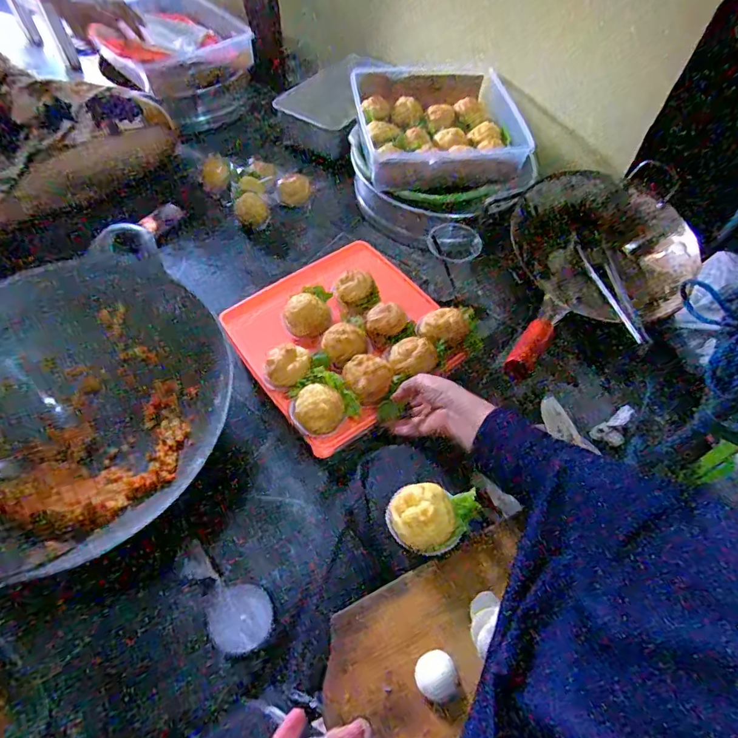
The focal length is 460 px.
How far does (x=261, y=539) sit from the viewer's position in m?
0.59

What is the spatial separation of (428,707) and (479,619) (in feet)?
0.28

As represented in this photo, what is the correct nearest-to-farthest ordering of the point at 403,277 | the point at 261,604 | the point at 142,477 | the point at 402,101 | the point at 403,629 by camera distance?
the point at 403,629 < the point at 261,604 < the point at 142,477 < the point at 403,277 < the point at 402,101

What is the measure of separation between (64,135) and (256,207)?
0.38 m

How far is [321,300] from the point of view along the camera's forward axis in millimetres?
694

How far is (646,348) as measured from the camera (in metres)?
0.65

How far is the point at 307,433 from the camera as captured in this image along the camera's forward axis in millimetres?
586

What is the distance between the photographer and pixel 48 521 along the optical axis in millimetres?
554

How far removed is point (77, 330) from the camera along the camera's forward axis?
69.9 cm

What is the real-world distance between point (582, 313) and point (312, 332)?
16.52 inches

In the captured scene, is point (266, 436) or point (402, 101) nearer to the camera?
point (266, 436)

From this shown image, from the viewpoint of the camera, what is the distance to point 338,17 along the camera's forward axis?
1059 mm

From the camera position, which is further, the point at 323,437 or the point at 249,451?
the point at 249,451

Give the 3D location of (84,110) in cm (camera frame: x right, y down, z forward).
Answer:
(-55.3, -50.3, 88.5)

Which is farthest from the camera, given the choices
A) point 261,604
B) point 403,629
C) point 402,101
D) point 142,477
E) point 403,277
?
point 402,101

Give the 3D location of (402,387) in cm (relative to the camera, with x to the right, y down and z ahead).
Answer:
(4.1, 2.3, 56.6)

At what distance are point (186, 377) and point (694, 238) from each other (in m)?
0.86

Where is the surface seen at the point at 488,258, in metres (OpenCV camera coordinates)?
(0.212, -0.197, 0.807)

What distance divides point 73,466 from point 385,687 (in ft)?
1.60

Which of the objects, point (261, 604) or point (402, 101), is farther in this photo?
point (402, 101)

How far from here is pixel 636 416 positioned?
66.0 centimetres

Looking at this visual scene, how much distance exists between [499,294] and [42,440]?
74.6cm

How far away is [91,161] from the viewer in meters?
0.90
